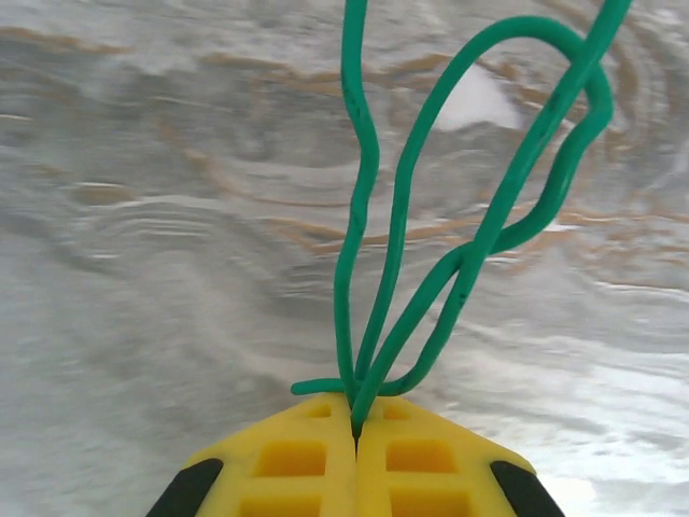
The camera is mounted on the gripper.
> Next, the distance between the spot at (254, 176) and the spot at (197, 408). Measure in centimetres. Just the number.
5.7
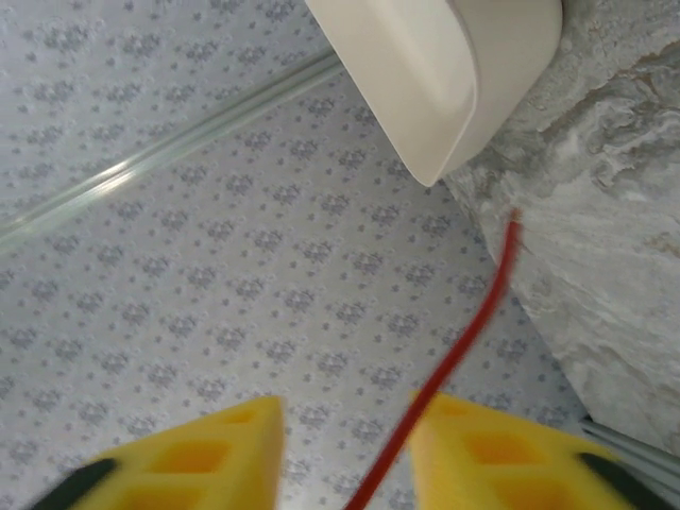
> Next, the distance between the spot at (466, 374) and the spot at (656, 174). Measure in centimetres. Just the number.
45.2
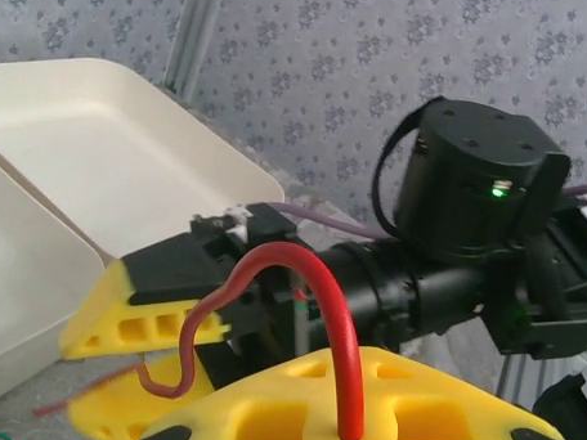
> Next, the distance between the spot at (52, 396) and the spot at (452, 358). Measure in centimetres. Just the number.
44.9
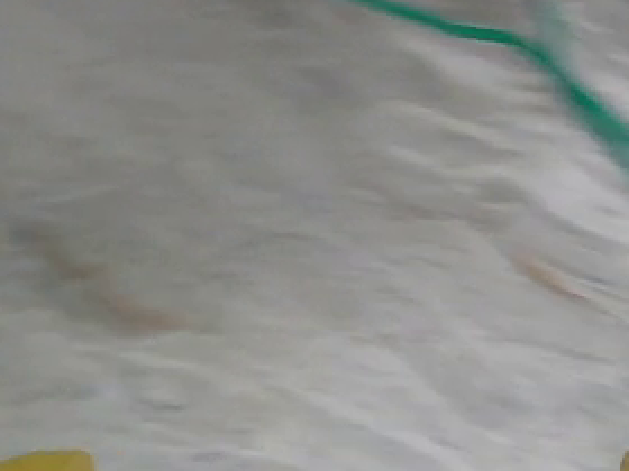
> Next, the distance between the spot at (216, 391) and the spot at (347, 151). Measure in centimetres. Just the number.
5.6
